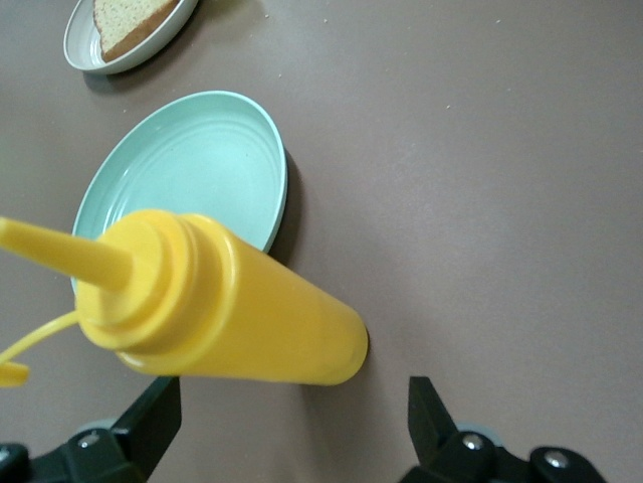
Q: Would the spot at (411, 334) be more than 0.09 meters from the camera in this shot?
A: Yes.
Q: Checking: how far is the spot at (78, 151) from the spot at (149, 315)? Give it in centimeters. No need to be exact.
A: 41 centimeters.
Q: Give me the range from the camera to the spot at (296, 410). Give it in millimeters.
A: 223 millimeters.
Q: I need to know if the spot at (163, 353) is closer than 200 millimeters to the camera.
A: Yes.
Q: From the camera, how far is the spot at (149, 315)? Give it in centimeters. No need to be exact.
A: 9 centimeters.
